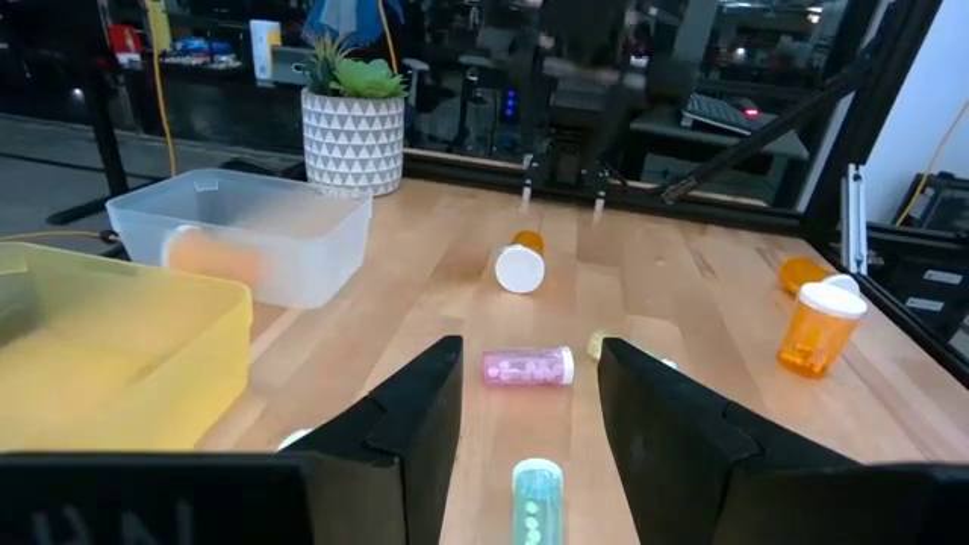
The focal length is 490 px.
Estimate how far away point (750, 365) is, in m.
0.404
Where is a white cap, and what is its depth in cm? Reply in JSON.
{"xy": [520, 265], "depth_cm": 45.2}
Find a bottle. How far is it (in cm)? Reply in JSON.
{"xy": [533, 365], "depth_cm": 34.2}
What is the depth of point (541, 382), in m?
0.342
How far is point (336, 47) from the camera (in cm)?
64.6
